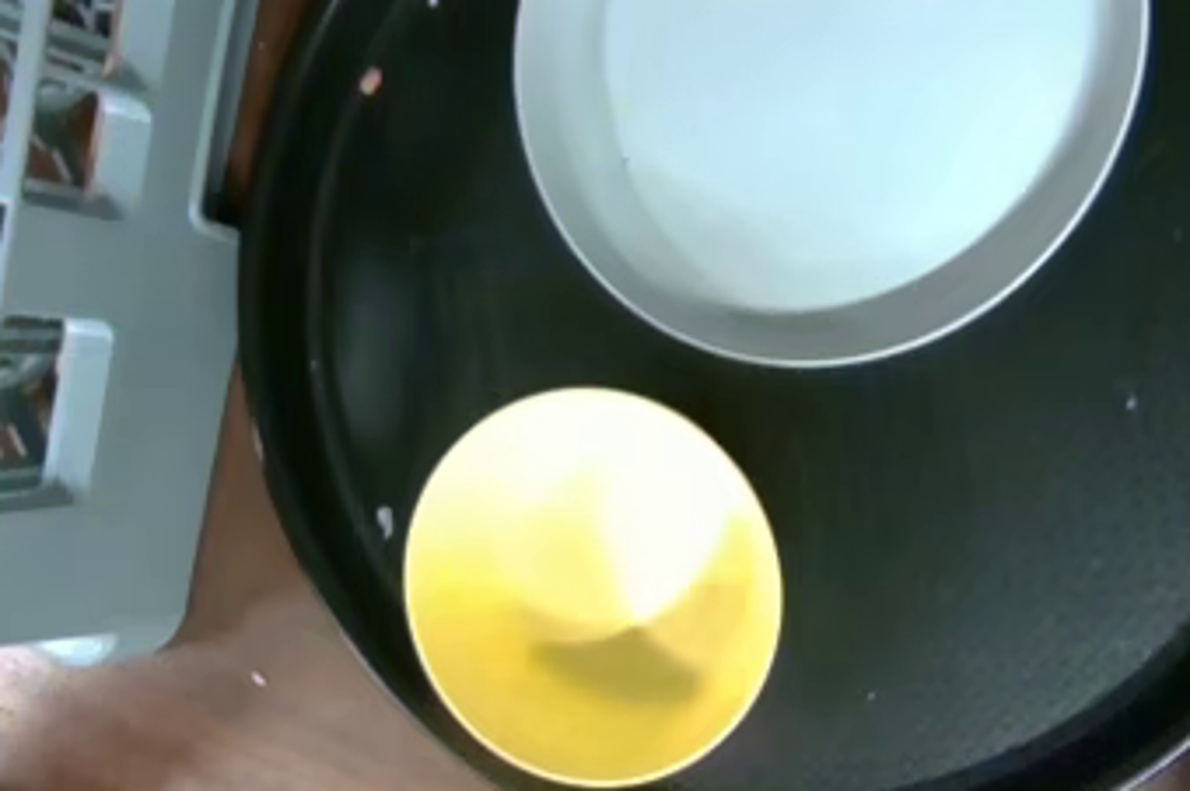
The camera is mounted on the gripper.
Starting at the middle of the photo, does the path to the round black tray at (x=1065, y=491) head towards or away from the right border?
towards

To move the round black tray at (x=1065, y=491) toward the middle of the image, do I slide it left or right?
left

